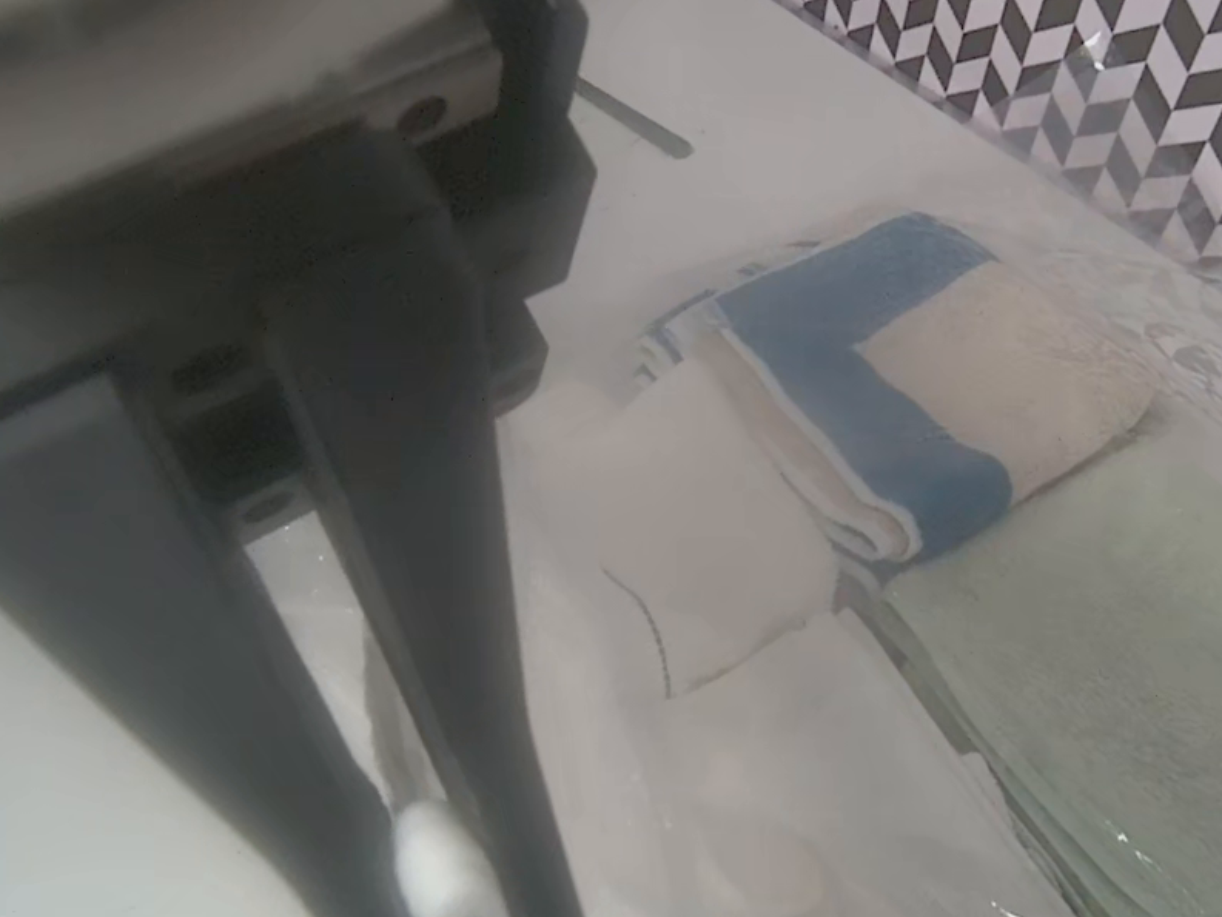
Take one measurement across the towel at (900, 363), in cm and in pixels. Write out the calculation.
True size ≈ 17.4 cm
Edge pixels: (785, 252), (1032, 491)
Size in pixels = √((1032 − 785)² + (491 − 252)²) = 344 px
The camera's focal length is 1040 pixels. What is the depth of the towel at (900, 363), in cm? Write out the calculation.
Distance from the camera = focal length × true size / size in pixels = 1040 × 17.4 / 344 = 52.6 cm
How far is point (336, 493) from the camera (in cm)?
10.3
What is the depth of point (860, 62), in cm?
71.3
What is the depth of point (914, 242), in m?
0.581
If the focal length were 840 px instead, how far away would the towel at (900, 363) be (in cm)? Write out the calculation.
Distance from the camera = focal length × true size / size in pixels = 840 × 17.4 / 344 = 42.5 cm
